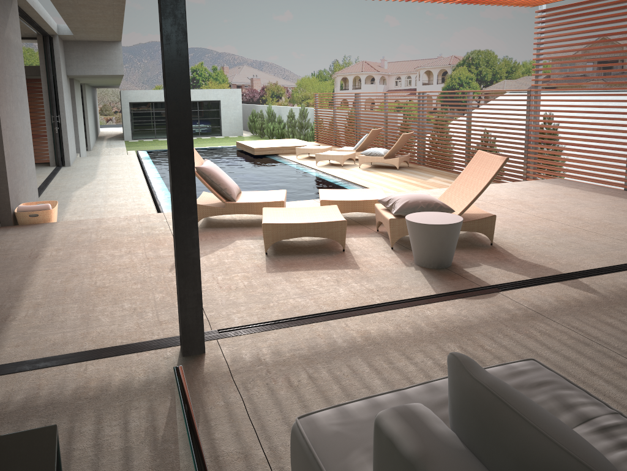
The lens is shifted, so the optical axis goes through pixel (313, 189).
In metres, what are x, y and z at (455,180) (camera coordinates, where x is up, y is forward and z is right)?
(0.10, 5.64, 1.48)

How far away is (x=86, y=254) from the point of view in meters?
5.05

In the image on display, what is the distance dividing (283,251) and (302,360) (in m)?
2.13

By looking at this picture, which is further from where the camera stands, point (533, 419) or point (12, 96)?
point (12, 96)

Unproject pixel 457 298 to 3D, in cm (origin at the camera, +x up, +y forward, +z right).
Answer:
(-75, 374, 99)

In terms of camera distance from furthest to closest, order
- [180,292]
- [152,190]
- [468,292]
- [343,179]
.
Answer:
[343,179]
[152,190]
[468,292]
[180,292]

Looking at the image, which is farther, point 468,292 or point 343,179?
point 343,179

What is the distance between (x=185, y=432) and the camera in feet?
2.45

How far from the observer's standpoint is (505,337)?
3.15 metres

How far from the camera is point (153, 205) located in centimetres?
873

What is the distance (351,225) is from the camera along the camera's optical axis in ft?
19.5

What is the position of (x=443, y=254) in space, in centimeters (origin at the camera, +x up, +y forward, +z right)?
(-52, 441, 105)

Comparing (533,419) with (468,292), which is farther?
(468,292)

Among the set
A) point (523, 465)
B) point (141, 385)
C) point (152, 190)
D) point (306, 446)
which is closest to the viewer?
point (523, 465)

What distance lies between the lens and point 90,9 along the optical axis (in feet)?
31.5

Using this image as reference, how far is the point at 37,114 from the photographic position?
17.4 meters

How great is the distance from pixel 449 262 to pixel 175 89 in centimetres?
275

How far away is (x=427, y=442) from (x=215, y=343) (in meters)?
2.27

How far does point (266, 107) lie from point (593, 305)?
28.5 meters

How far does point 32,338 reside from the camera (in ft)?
10.8

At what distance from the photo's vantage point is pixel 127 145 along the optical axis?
90.3ft

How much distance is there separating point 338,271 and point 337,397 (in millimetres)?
1886

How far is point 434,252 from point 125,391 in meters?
2.63
